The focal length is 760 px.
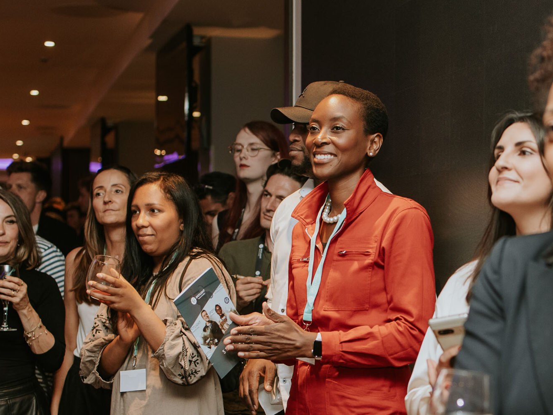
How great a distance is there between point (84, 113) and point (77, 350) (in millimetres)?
10546

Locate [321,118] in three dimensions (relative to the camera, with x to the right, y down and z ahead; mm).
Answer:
(130, -259, 2206)

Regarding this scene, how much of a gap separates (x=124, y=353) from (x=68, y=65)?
8.06m

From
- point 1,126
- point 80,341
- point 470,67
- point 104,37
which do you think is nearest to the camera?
point 470,67

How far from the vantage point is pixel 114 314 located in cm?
259

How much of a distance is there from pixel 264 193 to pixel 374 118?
4.14 ft

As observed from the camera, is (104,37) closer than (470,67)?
No

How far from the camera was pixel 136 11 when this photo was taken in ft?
23.8

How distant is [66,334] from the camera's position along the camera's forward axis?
11.0 feet

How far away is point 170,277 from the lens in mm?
2613

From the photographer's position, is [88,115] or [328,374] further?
[88,115]

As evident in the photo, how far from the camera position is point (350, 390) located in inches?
79.4

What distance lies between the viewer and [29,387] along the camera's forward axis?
9.97ft

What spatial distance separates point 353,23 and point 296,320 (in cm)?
170

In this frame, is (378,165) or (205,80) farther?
(205,80)

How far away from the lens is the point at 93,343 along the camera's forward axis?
256 cm

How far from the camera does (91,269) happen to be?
228 cm

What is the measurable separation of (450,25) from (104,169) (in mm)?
1835

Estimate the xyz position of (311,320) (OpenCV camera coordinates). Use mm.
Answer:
(101, 320, 2152)

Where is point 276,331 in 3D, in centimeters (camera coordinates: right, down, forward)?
(0, 32, 195)

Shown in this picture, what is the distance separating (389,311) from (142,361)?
922mm

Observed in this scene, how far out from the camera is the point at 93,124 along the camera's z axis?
1375cm

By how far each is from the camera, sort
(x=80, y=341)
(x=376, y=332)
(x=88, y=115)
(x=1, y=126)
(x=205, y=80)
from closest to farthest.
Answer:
(x=376, y=332) < (x=80, y=341) < (x=205, y=80) < (x=88, y=115) < (x=1, y=126)
